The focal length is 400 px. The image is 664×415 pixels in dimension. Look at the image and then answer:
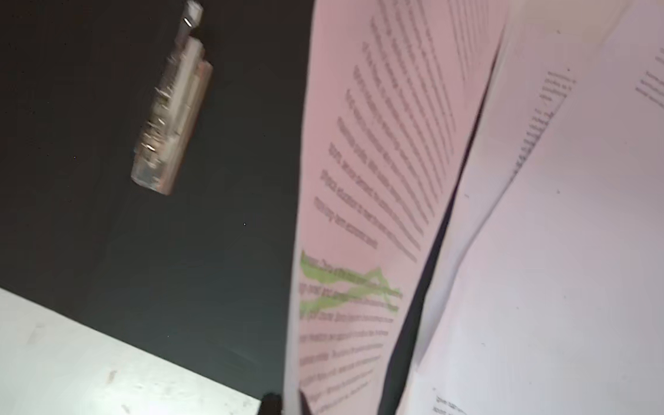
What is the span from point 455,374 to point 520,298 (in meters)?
0.07

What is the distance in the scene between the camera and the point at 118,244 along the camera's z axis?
28.1cm

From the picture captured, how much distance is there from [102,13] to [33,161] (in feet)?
0.41

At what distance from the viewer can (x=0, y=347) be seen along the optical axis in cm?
27.4

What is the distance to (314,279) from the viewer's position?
0.10m

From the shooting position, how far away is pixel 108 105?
289 millimetres

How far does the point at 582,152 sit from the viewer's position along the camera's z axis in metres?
0.30

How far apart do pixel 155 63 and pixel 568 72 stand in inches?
12.13

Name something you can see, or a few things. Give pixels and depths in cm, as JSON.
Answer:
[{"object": "files", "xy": [653, 263], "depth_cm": 29.3}]

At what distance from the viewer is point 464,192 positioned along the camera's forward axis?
293mm

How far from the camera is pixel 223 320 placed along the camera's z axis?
0.918 feet

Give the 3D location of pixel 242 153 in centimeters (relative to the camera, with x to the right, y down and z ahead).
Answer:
(-6.9, -3.8, 29.0)

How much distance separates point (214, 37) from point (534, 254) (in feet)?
0.91

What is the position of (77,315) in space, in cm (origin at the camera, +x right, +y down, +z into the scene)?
(-19.1, 7.6, 27.7)

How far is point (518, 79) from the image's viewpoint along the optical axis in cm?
30.2
